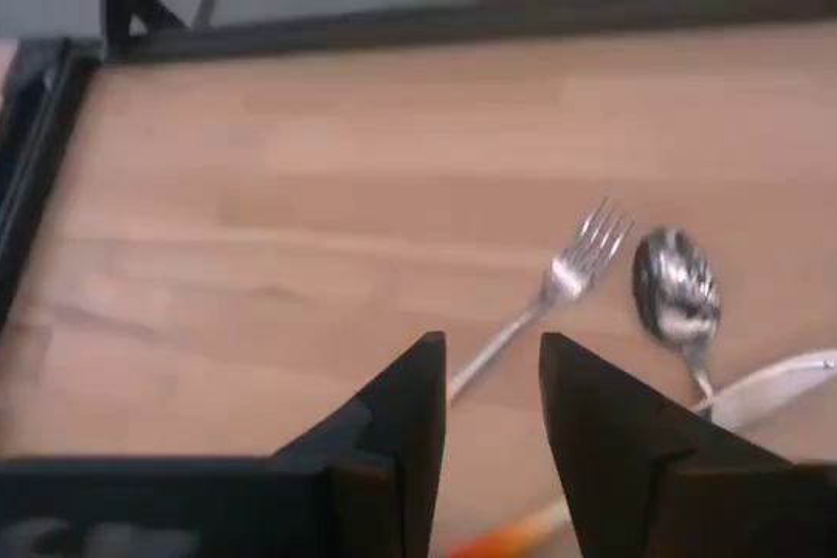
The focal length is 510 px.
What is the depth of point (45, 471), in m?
0.035
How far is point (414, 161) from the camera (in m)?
0.339
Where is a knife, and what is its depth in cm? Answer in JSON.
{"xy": [775, 380], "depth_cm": 23.9}
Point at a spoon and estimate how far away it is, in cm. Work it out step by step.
Location: (671, 292)
Endpoints: (660, 226), (699, 394)
Apparent size = sqrt((699 - 660)^2 + (394 - 226)^2) = 172 px
True size ≈ 8.7 cm
Depth = focal length * true size / apparent size = 510 * 8.7 / 172 = 25.8 cm
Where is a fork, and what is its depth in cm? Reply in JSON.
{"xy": [552, 295], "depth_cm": 28.7}
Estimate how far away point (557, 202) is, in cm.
30.1
